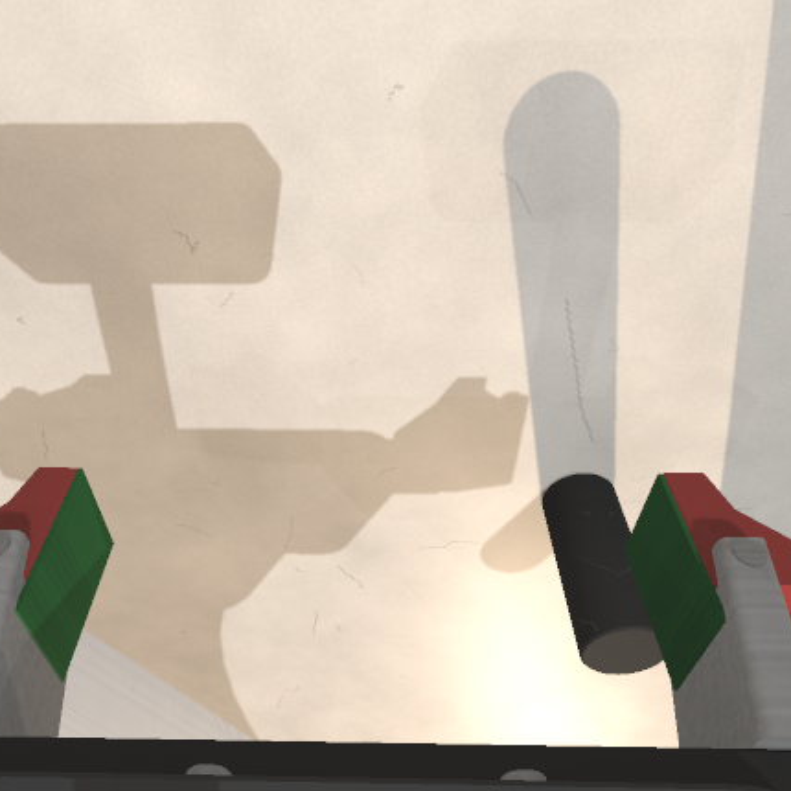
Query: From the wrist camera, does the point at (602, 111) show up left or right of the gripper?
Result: From what I can see, right.
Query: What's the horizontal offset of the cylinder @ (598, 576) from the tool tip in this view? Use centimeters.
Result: For the cylinder @ (598, 576): 6.4 cm to the right.
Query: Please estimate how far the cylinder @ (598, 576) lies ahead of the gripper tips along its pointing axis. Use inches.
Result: It's 1.2 in.
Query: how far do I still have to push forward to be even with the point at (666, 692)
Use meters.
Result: 0.067 m forward.
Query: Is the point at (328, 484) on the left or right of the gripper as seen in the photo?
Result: left
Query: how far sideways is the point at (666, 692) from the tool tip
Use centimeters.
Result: Roughly 14.0 cm to the right.
